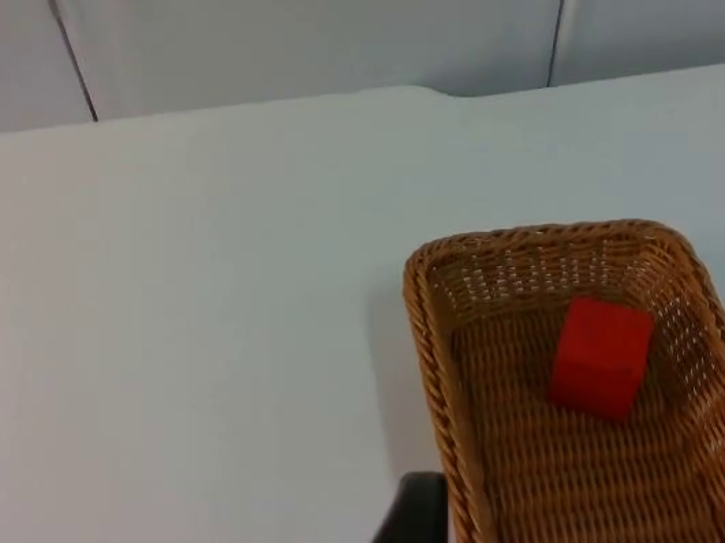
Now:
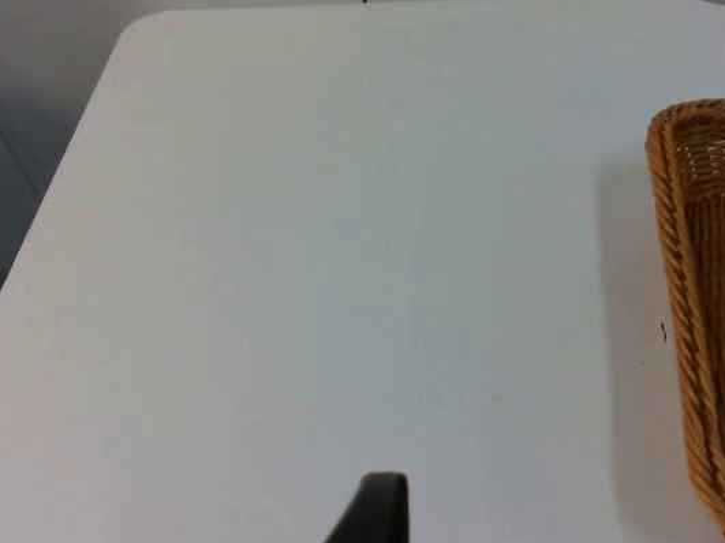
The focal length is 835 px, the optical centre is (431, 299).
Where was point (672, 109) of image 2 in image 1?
[424, 250]
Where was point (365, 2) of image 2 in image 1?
[93, 117]
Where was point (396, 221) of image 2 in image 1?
[157, 391]
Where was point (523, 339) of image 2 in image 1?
[308, 513]
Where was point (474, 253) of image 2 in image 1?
[246, 417]
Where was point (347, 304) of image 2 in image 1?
[112, 506]
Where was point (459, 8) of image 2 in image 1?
[199, 118]
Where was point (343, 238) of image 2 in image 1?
[98, 421]
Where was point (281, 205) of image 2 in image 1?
[22, 389]
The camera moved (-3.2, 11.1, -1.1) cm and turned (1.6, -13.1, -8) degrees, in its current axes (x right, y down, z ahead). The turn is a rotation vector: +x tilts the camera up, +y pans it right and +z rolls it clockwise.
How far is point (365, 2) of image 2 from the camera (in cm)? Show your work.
Match in image 1: (93, 117)
Lens distortion: small
Without the rotation = (93, 117) rotated by (-1.6, 13.1, 8) degrees = (325, 122)
Parallax in y = 122 - 2 = 120 px
Pixels from centre = 122 - 299 = -177 px
Depth = (focal length * move down - pixels from centre * move ahead) / parallax = (835 * 11.1 - (-177) * (-1.1)) / 120 = (9268.5 - 194.7) / 120 = 9073.8 / 120 = 75.6 cm
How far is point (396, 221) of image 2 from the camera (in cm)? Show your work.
Match in image 1: (157, 391)
Lens distortion: small
Without the rotation = (157, 391) rotated by (-1.6, 13.1, 8) degrees = (345, 385)
Parallax in y = 385 - 221 = 164 px
Pixels from centre = 385 - 299 = 86 px
Depth = (focal length * move down - pixels from centre * move ahead) / parallax = (835 * 11.1 - 86 * (-1.1)) / 164 = (9268.5 - (-94.6)) / 164 = 9363.1 / 164 = 57.1 cm
